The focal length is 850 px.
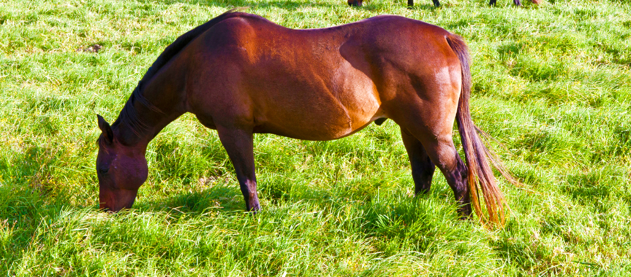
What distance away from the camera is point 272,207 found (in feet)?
22.2

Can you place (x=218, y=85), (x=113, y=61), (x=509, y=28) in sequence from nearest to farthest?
(x=218, y=85) < (x=113, y=61) < (x=509, y=28)

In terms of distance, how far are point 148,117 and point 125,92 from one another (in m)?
3.74

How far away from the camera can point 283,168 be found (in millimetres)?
8375

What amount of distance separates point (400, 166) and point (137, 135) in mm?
3039

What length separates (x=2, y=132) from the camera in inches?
329

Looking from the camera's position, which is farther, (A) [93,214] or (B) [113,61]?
(B) [113,61]

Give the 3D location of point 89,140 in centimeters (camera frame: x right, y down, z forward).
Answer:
(-224, 2, 841)

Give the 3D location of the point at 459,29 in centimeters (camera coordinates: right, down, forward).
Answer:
(240, -181, 1415)

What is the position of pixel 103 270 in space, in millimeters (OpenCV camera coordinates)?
(-1285, 803, 5156)

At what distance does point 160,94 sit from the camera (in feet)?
20.7

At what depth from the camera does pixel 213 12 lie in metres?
15.7

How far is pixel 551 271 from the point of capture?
5754 millimetres

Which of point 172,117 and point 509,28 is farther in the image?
point 509,28

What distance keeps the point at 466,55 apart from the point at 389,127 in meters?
3.38

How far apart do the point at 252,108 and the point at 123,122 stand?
3.91ft

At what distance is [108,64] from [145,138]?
188 inches

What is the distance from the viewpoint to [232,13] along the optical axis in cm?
639

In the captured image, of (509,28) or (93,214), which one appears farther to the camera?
(509,28)

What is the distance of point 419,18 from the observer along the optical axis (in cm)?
1545

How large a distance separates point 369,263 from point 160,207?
2.07 m

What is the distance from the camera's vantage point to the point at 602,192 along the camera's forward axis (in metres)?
7.37

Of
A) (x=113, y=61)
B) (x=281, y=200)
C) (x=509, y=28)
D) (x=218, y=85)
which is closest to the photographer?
(x=218, y=85)
